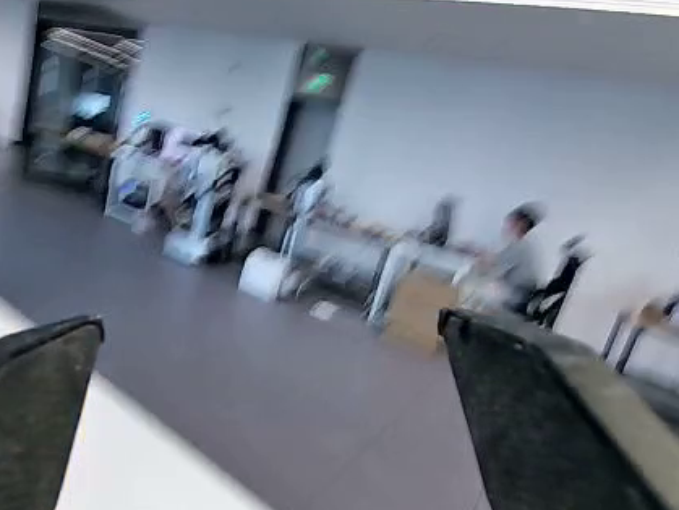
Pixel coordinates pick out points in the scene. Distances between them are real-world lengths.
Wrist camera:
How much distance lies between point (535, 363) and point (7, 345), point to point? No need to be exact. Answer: Around 3 in, point to point.
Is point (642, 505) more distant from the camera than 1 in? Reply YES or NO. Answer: YES
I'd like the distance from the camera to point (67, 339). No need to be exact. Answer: Approximately 3 in.
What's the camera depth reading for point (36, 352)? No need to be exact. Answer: I'd estimate 3 in.
